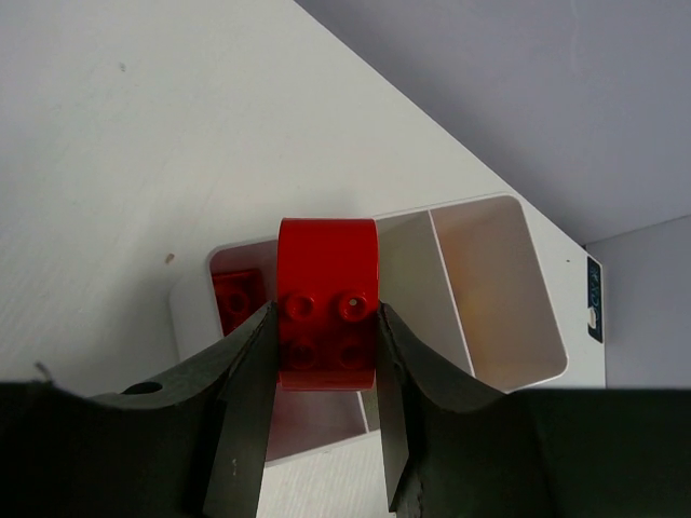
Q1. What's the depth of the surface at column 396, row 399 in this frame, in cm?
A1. roughly 8.3 cm

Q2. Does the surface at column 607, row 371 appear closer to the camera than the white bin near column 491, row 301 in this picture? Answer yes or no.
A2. no

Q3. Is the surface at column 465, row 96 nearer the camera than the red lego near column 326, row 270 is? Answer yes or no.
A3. no

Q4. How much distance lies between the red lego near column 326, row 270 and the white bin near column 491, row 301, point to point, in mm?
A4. roughly 137 mm

